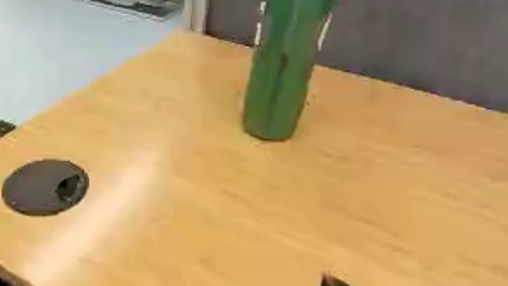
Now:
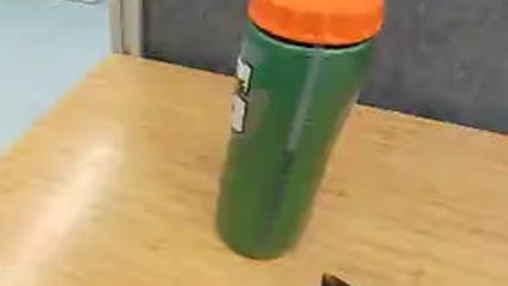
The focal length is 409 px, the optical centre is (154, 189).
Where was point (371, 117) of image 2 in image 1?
[367, 82]
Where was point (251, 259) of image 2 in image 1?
[261, 139]
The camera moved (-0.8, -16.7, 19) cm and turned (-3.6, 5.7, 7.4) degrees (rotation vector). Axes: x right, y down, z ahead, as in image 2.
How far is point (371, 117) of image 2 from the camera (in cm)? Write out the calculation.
In image 1: (367, 82)
Lens distortion: small
With the camera's turn undone = (367, 82) rotated by (3.6, -5.7, -7.4) degrees = (305, 36)
Disparity in y = 36 − 117 = -81 px
Pixels from centre = 36 − 189 = -153 px
Depth = (focal length × move down − pixels from centre × move ahead) ÷ disparity = (409 × (-16.7) − (-153) × 19) ÷ (-81) = (-6830.3 − (-2907)) ÷ (-81) = -3923.3 ÷ (-81) = 48.4 cm
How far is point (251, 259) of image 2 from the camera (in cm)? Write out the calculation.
In image 1: (261, 139)
Lens distortion: small
With the camera's turn undone = (261, 139) rotated by (3.6, -5.7, -7.4) degrees = (211, 103)
Disparity in y = 103 − 259 = -156 px
Pixels from centre = 103 − 189 = -86 px
Depth = (focal length × move down − pixels from centre × move ahead) ÷ disparity = (409 × (-16.7) − (-86) × 19) ÷ (-156) = (-6830.3 − (-1634)) ÷ (-156) = -5196.3 ÷ (-156) = 33.3 cm
